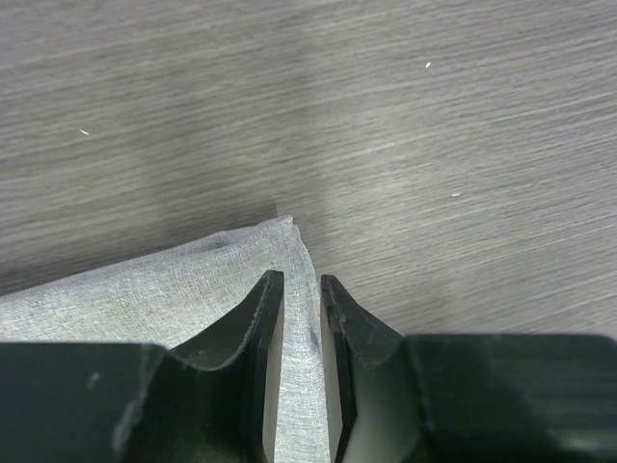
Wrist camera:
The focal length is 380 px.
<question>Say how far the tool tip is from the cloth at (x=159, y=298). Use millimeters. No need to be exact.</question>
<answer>62 millimetres</answer>
